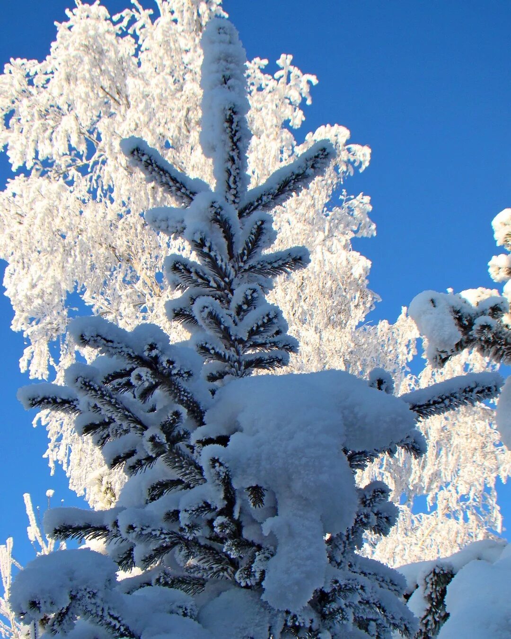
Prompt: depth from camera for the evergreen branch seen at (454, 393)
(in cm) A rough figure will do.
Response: 116 centimeters.

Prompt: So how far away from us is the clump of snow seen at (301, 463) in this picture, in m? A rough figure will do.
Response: 0.95 meters.

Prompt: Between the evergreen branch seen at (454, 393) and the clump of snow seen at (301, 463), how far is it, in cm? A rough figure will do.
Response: 39 centimeters.

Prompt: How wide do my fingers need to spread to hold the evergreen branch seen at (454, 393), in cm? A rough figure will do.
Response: 6 centimeters.

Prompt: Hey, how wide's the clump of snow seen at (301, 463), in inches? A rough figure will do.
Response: 15 inches.

